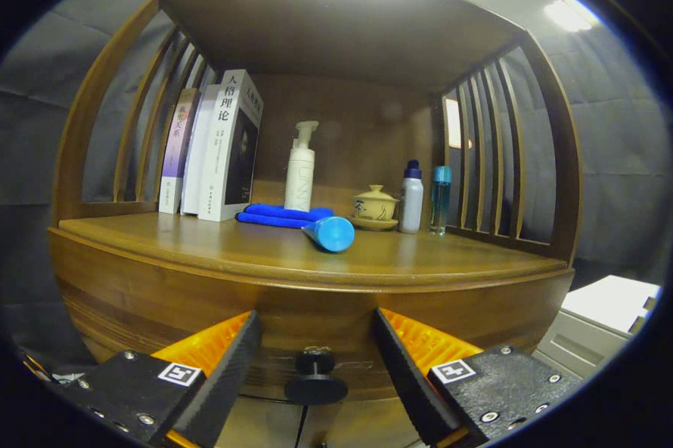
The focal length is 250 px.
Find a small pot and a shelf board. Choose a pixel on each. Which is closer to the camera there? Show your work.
Small pot: at (375, 203), depth ~ 37.9 cm
Shelf board: at (425, 262), depth ~ 19.5 cm
Depths: 19.5 < 37.9
Closer to the camera: shelf board
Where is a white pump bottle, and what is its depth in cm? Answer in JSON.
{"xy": [301, 154], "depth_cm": 38.6}
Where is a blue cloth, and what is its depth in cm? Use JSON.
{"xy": [261, 209], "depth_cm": 35.4}
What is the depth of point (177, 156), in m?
0.333
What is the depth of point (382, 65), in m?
0.392
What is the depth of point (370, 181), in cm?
49.6
